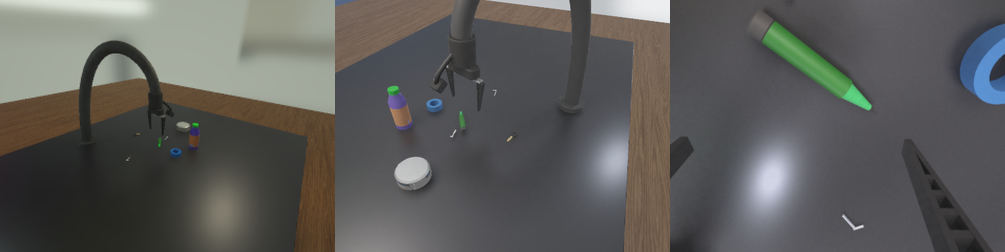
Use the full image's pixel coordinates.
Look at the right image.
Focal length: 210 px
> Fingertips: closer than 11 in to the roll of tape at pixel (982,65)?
yes
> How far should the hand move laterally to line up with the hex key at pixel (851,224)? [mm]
right: 37 mm
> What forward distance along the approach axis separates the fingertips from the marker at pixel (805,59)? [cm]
5.7 cm
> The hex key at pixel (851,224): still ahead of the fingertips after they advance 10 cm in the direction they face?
no
